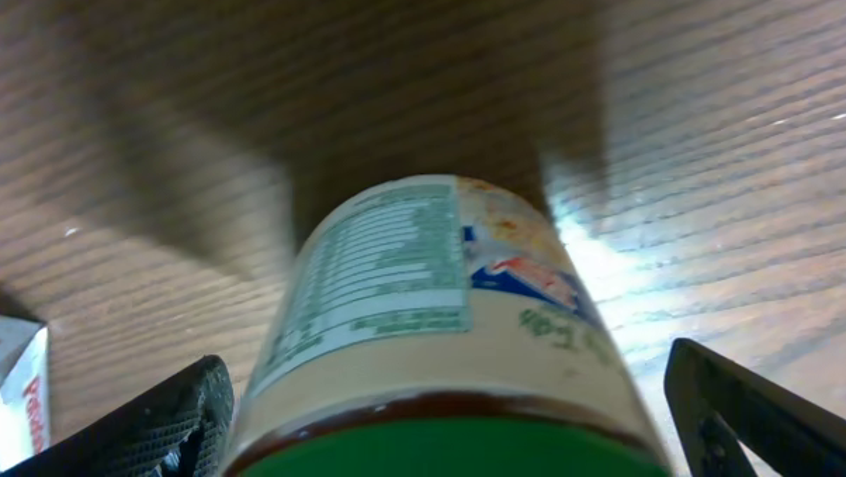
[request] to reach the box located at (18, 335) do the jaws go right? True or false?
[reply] false
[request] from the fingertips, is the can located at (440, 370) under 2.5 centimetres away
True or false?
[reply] false
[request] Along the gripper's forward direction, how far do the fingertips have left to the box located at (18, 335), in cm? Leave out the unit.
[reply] 2.0
